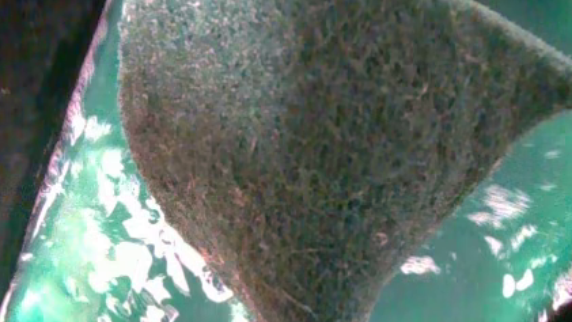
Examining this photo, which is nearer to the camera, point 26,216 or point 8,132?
point 8,132

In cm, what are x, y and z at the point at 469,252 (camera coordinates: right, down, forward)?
(6.3, 3.1, 14.7)

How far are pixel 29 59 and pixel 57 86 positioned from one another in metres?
0.017

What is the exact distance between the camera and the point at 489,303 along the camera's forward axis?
0.152m

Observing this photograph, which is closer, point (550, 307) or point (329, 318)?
point (329, 318)

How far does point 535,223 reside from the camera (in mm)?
143

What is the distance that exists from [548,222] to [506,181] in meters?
0.022

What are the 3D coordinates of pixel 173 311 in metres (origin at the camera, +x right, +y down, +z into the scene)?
(-0.040, 0.054, 0.157)

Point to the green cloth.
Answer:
(305,139)

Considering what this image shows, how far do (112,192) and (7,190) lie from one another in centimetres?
2.9

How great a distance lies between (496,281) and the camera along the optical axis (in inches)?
5.89

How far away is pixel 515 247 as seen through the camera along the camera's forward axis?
0.146 meters

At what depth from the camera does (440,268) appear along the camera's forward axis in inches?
5.87

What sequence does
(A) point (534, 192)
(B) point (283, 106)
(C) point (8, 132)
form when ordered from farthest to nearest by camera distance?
(A) point (534, 192) → (C) point (8, 132) → (B) point (283, 106)

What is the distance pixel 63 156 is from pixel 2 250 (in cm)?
3.5

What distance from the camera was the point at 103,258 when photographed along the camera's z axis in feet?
0.501

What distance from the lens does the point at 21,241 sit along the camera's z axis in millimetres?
151

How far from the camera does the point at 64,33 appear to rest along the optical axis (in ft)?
0.400
